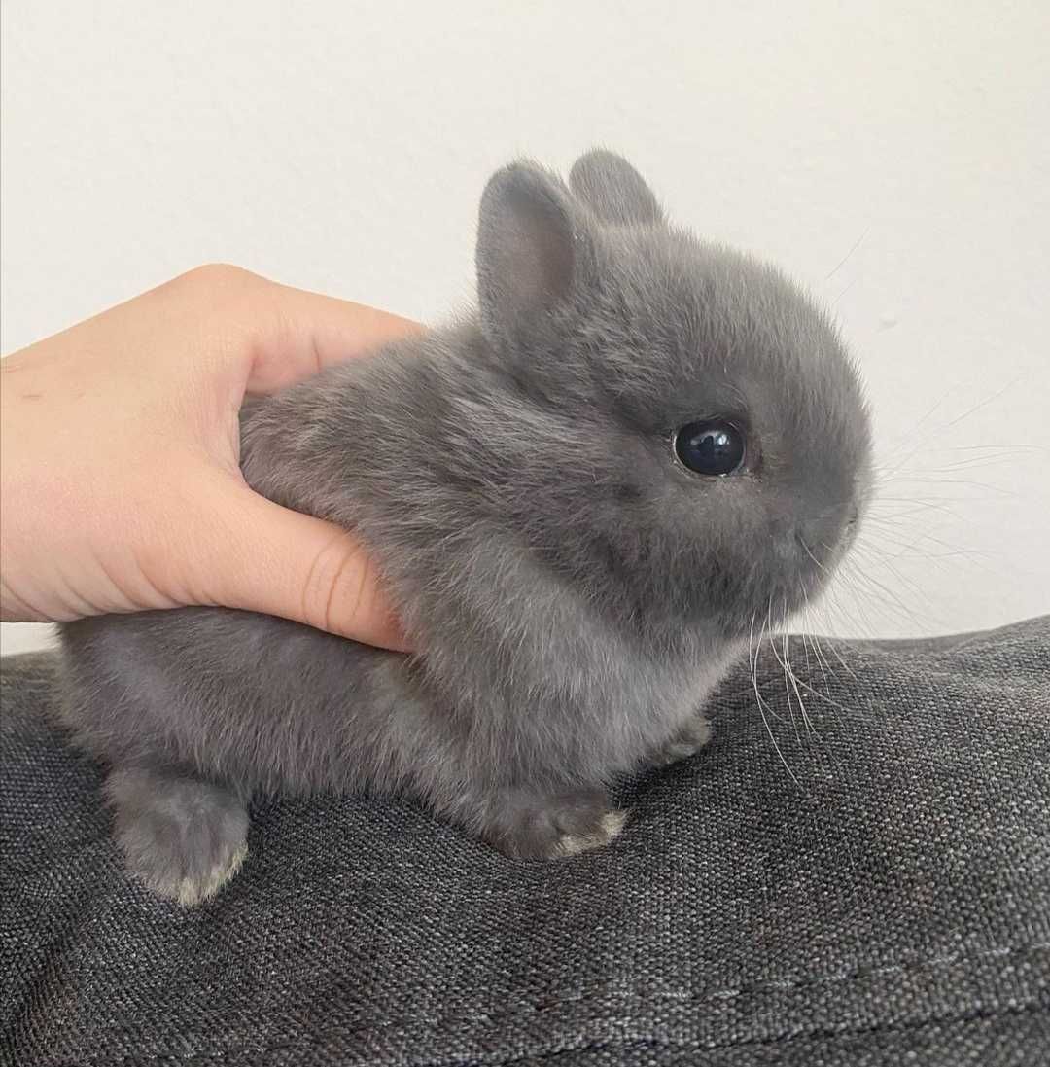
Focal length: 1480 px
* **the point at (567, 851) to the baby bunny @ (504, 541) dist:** 5.7 cm
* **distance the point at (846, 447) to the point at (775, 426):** 1.4 cm
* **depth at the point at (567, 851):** 26.5 cm
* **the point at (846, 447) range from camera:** 25.2 cm
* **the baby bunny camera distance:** 25.7 cm
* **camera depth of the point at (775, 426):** 24.7 cm
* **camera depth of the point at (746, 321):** 25.0 cm
